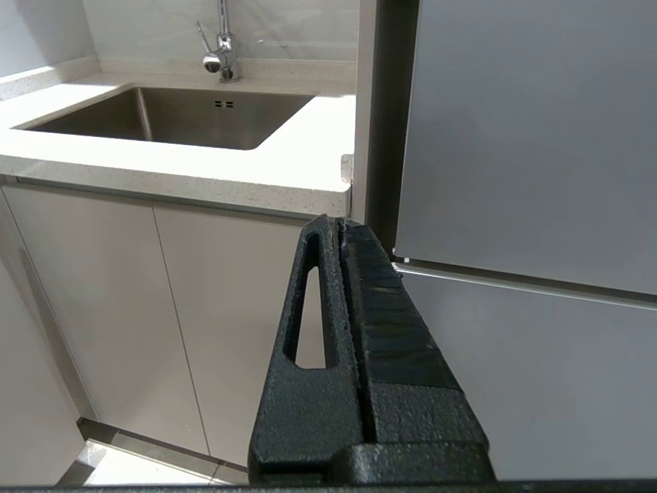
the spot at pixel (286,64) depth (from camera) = 107.1 centimetres
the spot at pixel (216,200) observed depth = 61.8 centimetres
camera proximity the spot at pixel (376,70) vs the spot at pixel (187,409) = the spot at pixel (376,70)
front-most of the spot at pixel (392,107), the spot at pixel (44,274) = the spot at pixel (392,107)
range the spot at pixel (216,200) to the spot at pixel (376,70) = 27.4 centimetres
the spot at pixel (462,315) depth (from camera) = 53.5 centimetres
